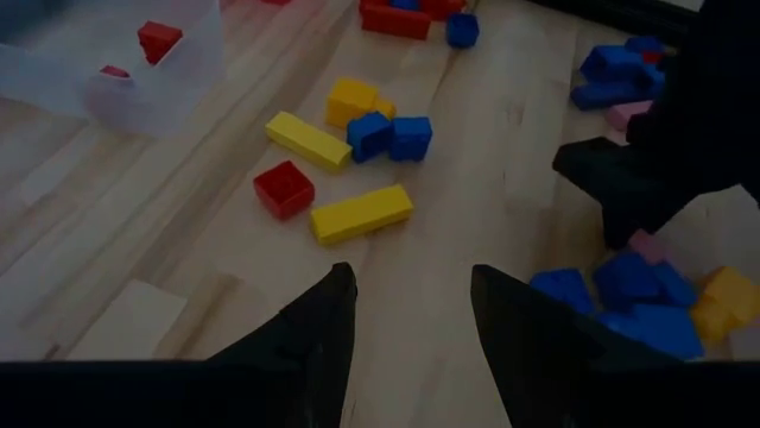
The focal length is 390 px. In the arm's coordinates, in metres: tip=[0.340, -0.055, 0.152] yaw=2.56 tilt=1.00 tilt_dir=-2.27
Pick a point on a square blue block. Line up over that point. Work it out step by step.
Square blue block: pixel (412, 128)
Going straight down, the gripper lands at: (355, 398)
Error right in the image ≈ 0.033 m
Error up in the image ≈ 0.197 m
Image right, in the arm's axes = (cos(yaw), sin(yaw)) = (cos(2.56), sin(2.56)) = (-0.836, 0.549)
Image up, in the arm's axes = (-sin(yaw), cos(yaw)) = (-0.549, -0.836)
Move = error right · image right + error up · image up = 0.033 · (-0.836, 0.549) + 0.197 · (-0.549, -0.836) = (-0.136, -0.147) m
New position = tip + move = (0.340, -0.055) + (-0.136, -0.147) = (0.204, -0.202) m
Distance to move = √((-0.136)² + (-0.147)²) = 0.200 m
Lined up already (within 0.02 m)? 0.200 ≥ 0.02, so no
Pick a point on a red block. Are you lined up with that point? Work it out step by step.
Red block: pixel (283, 188)
Going straight down, the gripper lands at: (355, 398)
Error right in the image ≈ -0.061 m
Error up in the image ≈ 0.133 m
Image right, in the arm's axes = (cos(yaw), sin(yaw)) = (cos(2.56), sin(2.56)) = (-0.836, 0.549)
Image up, in the arm's axes = (-sin(yaw), cos(yaw)) = (-0.549, -0.836)
Move = error right · image right + error up · image up = -0.061 · (-0.836, 0.549) + 0.133 · (-0.549, -0.836) = (-0.022, -0.145) m
New position = tip + move = (0.340, -0.055) + (-0.022, -0.145) = (0.318, -0.200) m
Distance to move = √((-0.022)² + (-0.145)²) = 0.147 m
Lined up (within 0.02 m)? 0.147 ≥ 0.02, so no
